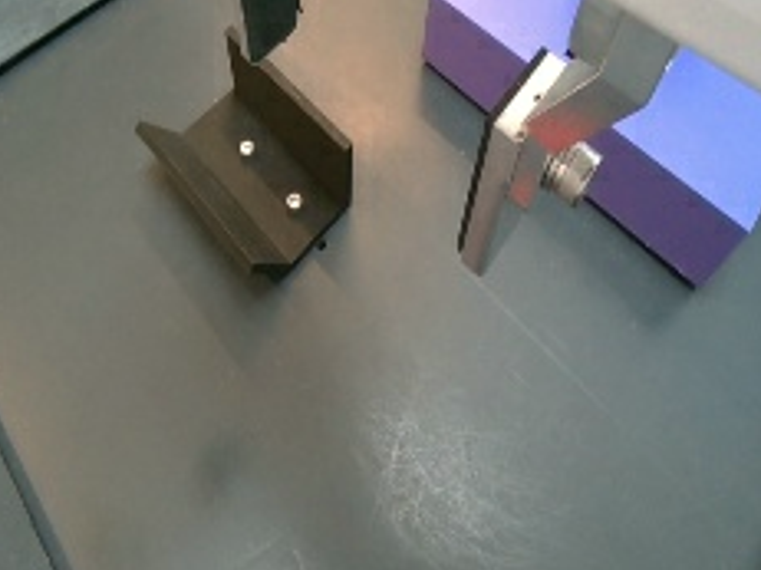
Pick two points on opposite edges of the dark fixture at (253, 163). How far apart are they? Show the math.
Actual size ≈ 11.9 cm
Endpoints: (205, 114), (323, 233)
Apparent size = √((323 − 205)² + (233 − 114)²) = 168 px
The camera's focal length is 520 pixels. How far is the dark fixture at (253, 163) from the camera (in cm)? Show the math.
Distance from the camera = focal length × actual size ÷ apparent size = 520 × 11.9 ÷ 168 = 36.8 cm
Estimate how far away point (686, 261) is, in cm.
32.1
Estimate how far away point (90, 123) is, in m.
0.391
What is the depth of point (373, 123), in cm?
39.1
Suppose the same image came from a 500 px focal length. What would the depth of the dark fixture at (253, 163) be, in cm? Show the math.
Distance from the camera = focal length × actual size ÷ apparent size = 500 × 11.9 ÷ 168 = 35.4 cm
